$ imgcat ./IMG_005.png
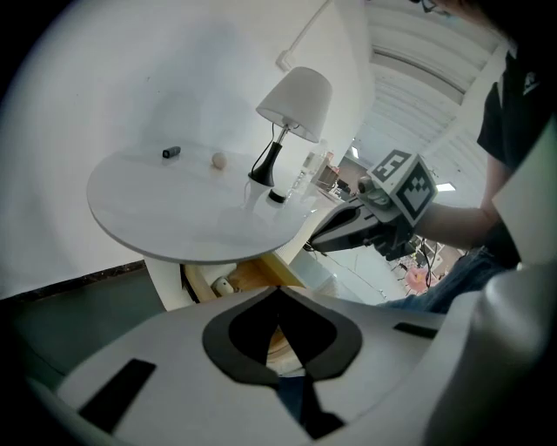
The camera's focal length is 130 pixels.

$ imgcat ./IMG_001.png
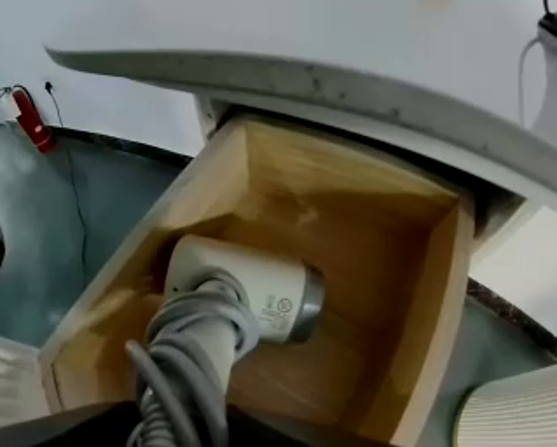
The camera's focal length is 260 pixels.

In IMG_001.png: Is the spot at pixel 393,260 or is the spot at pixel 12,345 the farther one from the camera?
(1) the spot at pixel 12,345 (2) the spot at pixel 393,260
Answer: (2) the spot at pixel 393,260
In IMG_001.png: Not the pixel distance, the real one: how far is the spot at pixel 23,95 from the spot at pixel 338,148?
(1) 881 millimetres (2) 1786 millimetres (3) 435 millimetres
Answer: (2) 1786 millimetres
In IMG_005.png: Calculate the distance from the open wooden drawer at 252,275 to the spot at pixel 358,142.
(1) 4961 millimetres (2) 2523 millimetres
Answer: (1) 4961 millimetres
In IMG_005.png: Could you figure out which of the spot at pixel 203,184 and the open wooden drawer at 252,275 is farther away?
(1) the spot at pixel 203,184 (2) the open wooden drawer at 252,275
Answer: (2) the open wooden drawer at 252,275
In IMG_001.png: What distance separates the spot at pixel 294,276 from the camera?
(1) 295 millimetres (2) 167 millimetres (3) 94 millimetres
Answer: (2) 167 millimetres
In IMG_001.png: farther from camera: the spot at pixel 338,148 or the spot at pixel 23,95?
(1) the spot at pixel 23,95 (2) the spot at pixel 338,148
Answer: (1) the spot at pixel 23,95
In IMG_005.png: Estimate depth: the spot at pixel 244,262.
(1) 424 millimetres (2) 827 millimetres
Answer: (1) 424 millimetres
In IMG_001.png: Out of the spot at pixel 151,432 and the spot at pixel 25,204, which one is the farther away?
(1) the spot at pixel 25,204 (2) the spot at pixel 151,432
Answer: (1) the spot at pixel 25,204
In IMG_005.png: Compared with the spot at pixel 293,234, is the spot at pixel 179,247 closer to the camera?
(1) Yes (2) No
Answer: (1) Yes
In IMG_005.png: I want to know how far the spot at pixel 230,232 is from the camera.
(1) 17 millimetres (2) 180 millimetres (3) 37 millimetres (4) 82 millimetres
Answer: (2) 180 millimetres
